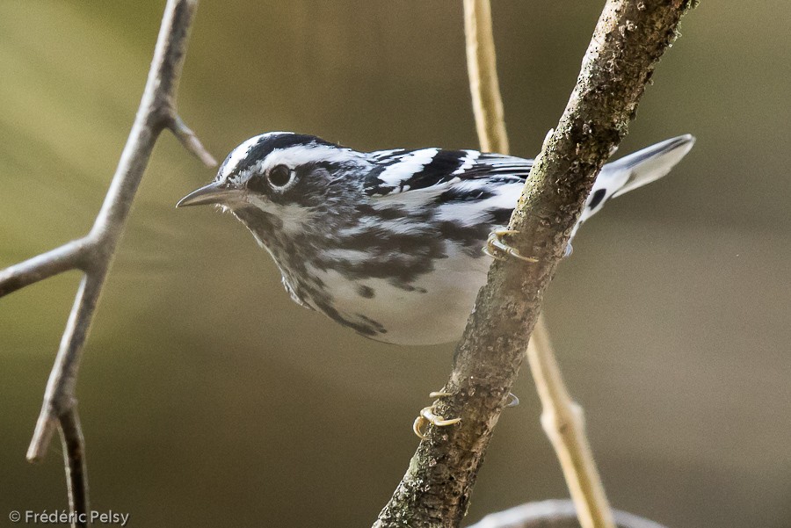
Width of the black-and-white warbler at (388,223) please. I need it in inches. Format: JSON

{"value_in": 1.7}

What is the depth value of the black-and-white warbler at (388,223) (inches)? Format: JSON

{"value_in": 8.6}

